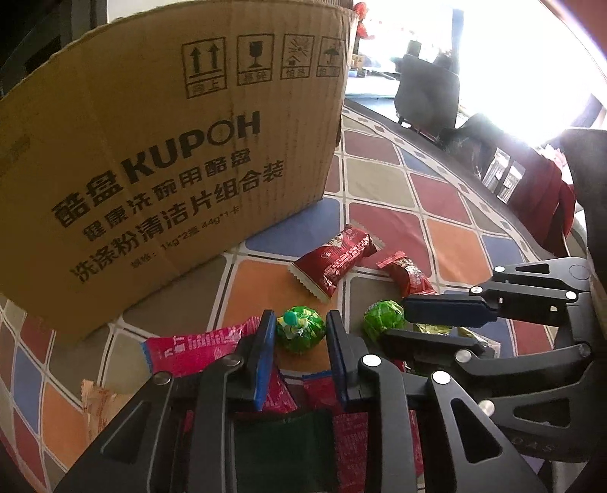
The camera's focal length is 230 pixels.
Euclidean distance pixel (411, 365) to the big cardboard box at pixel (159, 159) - 5.5 inches.
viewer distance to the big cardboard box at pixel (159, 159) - 3.0 inches.
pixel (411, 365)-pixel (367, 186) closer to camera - Pixel (411, 365).
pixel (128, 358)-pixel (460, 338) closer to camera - Pixel (460, 338).
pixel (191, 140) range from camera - 3.1 inches.
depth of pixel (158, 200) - 3.5 inches.
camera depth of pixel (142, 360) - 4.3 inches.
